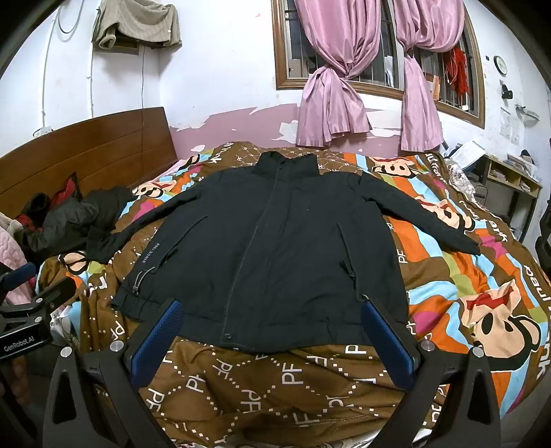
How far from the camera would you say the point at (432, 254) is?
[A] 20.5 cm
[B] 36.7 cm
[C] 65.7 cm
[B]
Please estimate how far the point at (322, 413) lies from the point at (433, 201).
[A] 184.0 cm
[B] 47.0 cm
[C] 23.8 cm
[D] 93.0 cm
[D]
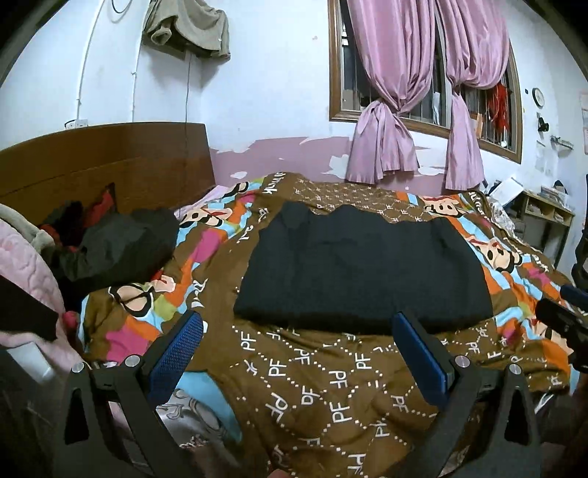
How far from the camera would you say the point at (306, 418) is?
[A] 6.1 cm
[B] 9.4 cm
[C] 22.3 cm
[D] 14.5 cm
[C]
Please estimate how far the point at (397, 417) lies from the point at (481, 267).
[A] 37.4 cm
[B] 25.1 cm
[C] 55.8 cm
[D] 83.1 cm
[A]
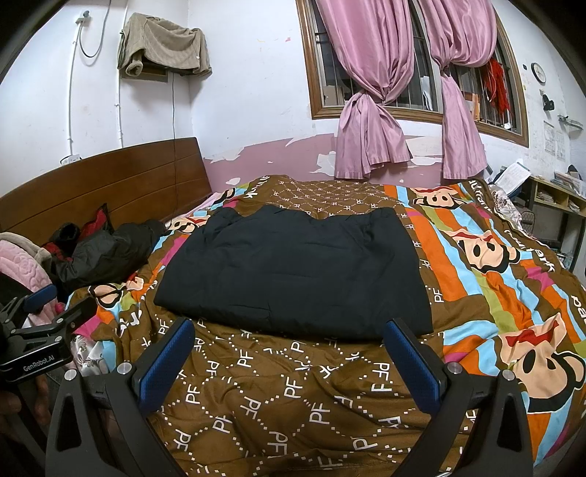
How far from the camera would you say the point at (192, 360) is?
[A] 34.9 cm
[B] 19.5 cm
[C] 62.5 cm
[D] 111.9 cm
[A]
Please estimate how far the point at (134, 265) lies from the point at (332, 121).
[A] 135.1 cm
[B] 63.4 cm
[A]
